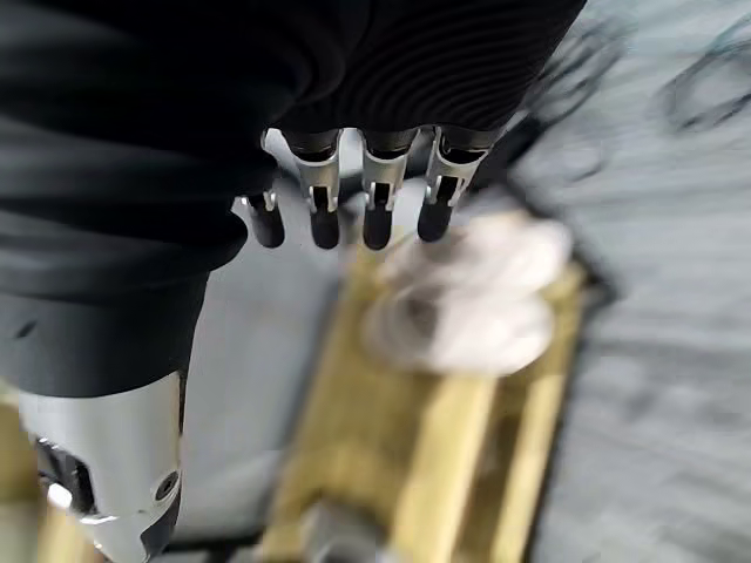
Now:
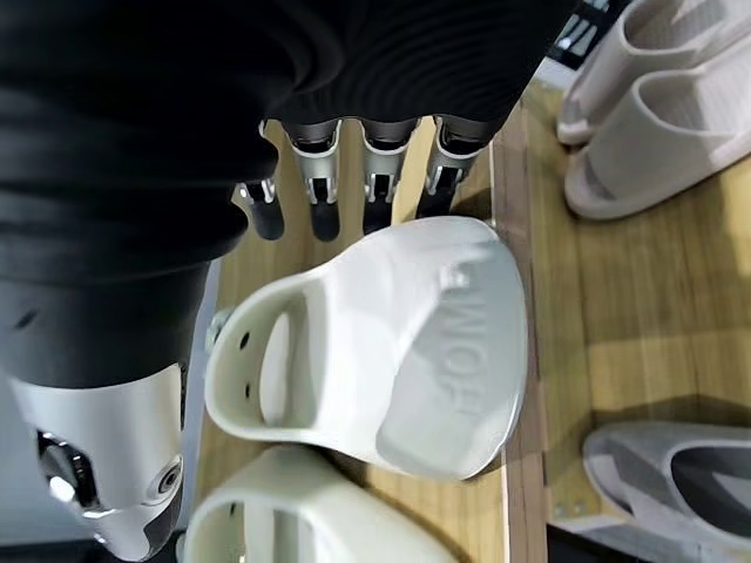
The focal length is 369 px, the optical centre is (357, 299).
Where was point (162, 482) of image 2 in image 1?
on the gripper
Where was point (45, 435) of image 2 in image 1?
on the gripper
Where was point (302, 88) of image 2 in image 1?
on the gripper
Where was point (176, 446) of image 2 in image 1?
on the gripper
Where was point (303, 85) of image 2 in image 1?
on the gripper
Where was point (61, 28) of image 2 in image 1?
on the gripper
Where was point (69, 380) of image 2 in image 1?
on the gripper
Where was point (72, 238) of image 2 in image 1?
on the gripper
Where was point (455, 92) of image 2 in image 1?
on the gripper
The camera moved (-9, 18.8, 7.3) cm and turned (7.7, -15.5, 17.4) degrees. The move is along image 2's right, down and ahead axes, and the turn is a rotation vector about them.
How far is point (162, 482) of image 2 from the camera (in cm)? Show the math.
In image 1: it moves with the camera, so can't triangulate
Depth by eye ≈ 7.4 cm
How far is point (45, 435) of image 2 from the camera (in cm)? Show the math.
In image 1: it moves with the camera, so can't triangulate
Depth by eye ≈ 6.1 cm
